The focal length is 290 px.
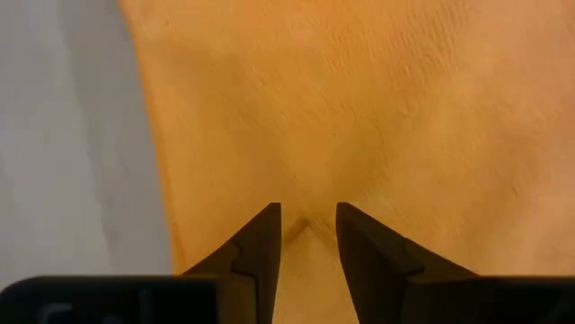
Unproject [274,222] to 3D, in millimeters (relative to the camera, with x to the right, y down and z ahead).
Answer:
(-3, 18, 89)

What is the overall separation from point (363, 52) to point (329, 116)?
0.094ft

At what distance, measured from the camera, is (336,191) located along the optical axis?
11.9 centimetres

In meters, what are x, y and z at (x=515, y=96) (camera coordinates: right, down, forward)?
(0.089, -0.026, 0.112)

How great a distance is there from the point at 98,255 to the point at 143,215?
30mm

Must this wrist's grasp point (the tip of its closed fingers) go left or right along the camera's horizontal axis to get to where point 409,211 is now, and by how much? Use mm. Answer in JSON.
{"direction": "right", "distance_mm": 39}

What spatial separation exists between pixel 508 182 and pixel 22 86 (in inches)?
8.47

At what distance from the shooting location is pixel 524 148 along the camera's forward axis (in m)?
0.112

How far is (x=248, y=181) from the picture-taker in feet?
0.400

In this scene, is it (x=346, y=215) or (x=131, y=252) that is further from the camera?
(x=131, y=252)

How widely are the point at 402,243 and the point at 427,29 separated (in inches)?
3.45

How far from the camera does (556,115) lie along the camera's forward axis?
0.363ft

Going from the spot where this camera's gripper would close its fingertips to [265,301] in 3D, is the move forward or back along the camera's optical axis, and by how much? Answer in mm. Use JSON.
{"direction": "back", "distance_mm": 39}

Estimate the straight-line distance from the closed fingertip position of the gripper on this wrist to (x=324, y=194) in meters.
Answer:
0.013

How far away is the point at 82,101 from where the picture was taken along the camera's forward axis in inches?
5.21

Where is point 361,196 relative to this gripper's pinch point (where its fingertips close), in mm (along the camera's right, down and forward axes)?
(20, -5, 9)

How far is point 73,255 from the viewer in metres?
0.135

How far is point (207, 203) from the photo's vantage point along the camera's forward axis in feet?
0.407

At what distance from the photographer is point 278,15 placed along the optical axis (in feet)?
0.395

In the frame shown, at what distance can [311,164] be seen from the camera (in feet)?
0.394

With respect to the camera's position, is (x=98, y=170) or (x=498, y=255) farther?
(x=98, y=170)

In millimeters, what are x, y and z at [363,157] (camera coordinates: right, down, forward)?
(31, -2, 118)

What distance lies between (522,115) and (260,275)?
0.384ft

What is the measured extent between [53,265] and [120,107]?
0.081 metres
